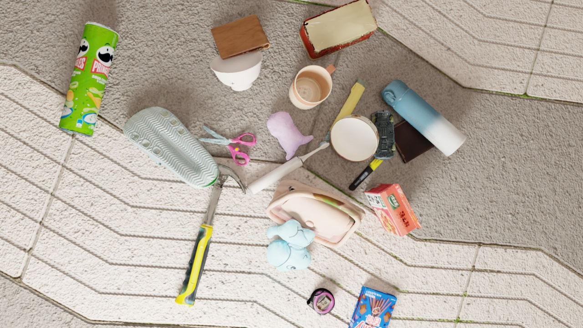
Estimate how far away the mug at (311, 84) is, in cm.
94.8
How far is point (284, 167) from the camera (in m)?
0.962
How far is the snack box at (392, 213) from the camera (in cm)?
95.7
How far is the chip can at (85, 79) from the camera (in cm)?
89.4
